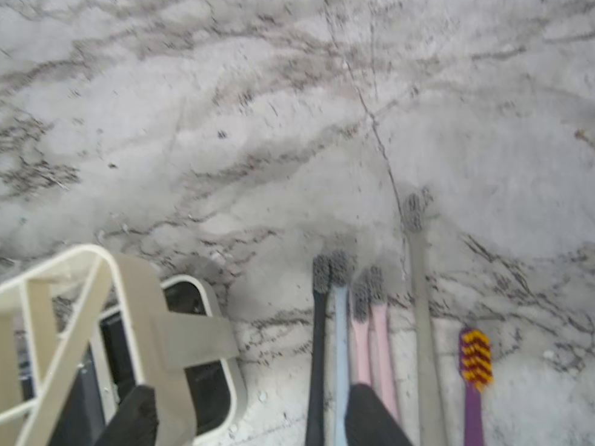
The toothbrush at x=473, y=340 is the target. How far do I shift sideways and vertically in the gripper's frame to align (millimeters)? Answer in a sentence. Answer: Go 108 mm to the right and 66 mm down.
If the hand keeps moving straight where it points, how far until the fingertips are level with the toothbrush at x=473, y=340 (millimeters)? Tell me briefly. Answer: About 84 mm.
